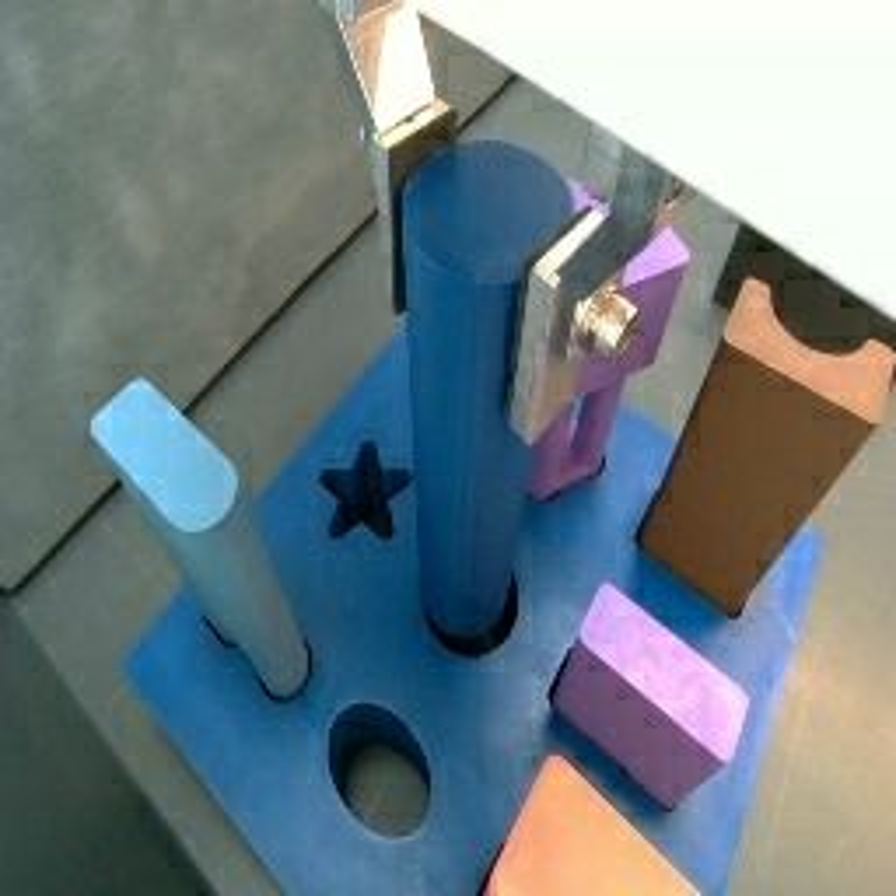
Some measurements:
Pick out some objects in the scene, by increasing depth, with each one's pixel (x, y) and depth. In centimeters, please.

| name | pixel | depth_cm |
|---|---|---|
| orange block | [568, 841] | 11.0 |
| light blue block | [194, 498] | 15.0 |
| purple block | [652, 701] | 17.3 |
| brown block | [775, 421] | 17.8 |
| blue shape sorting board | [484, 722] | 22.0 |
| purple block | [575, 442] | 25.8 |

